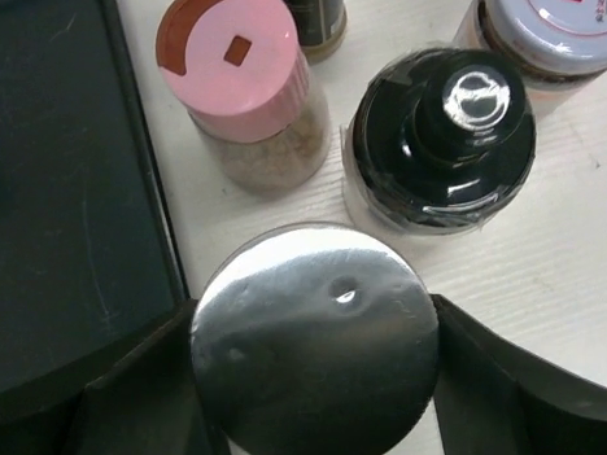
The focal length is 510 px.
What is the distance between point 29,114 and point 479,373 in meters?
0.277

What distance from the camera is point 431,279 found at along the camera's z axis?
26.0 centimetres

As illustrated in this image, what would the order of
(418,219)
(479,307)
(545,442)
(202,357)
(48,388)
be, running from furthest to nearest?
(479,307)
(418,219)
(202,357)
(48,388)
(545,442)

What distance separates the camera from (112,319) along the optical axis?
0.269 m

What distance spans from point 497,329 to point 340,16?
176 millimetres

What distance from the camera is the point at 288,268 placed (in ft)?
0.365

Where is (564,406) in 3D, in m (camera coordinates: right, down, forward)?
(0.035, 0.024, 0.066)

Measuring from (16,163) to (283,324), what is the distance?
233 mm

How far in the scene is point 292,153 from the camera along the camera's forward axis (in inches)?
8.75

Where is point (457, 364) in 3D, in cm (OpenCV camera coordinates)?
(3.3, 2.9, 10.6)

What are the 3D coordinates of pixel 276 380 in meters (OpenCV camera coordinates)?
(-0.006, 0.033, 0.110)

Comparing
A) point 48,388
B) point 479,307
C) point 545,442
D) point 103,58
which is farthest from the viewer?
point 103,58

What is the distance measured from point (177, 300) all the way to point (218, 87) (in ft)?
0.390

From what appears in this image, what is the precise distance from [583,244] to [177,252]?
8.11 inches

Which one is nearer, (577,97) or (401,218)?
(401,218)

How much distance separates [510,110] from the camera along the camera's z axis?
0.125 metres

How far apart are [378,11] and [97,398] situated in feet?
0.822

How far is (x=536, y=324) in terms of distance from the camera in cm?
25.5

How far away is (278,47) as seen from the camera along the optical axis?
0.541ft

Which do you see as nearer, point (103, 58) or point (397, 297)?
point (397, 297)

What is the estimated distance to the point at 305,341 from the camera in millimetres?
110

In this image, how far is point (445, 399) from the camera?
118 mm
